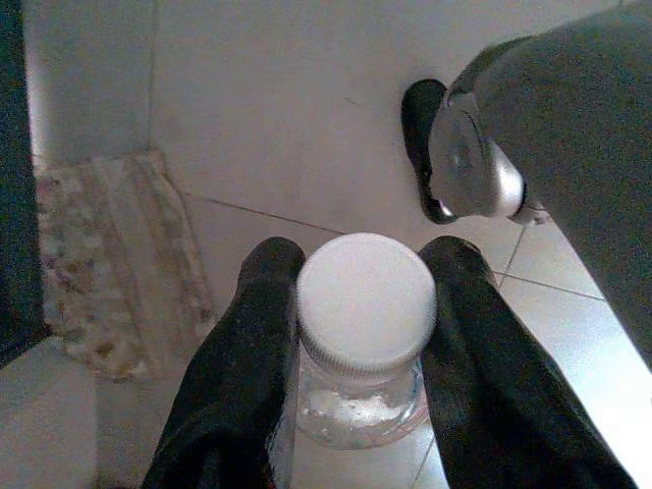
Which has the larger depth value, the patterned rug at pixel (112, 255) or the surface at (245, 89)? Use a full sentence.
For the patterned rug at pixel (112, 255) versus the surface at (245, 89), the deeper object is the patterned rug at pixel (112, 255).
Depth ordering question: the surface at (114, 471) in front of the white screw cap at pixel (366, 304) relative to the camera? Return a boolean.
false
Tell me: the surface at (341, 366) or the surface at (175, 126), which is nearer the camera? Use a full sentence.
For the surface at (341, 366) versus the surface at (175, 126), closer to the camera is the surface at (341, 366).
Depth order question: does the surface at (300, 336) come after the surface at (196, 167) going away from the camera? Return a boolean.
false
